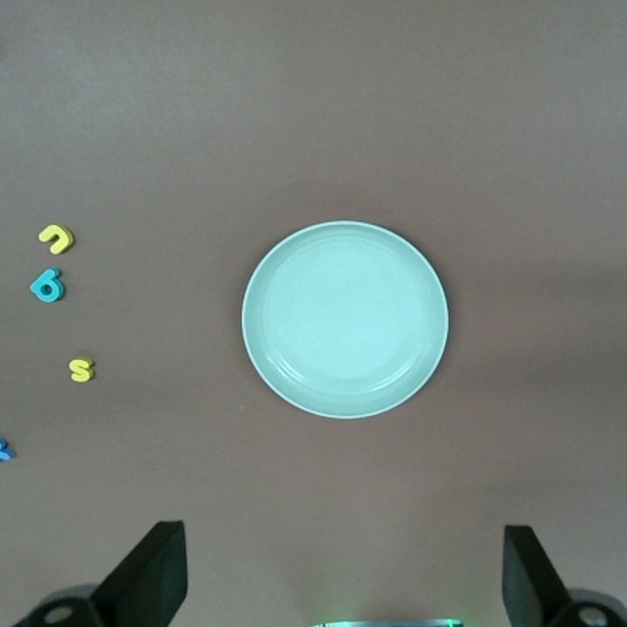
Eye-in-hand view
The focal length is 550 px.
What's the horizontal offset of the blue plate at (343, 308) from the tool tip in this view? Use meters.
0.027m to the left, more or less.
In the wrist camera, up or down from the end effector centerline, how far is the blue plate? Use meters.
0.046m up in the wrist view.
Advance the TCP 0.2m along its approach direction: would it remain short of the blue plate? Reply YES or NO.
YES
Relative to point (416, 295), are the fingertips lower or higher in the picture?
The fingertips are lower in the picture.
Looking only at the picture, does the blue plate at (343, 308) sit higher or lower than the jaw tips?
The blue plate at (343, 308) is higher in the picture.
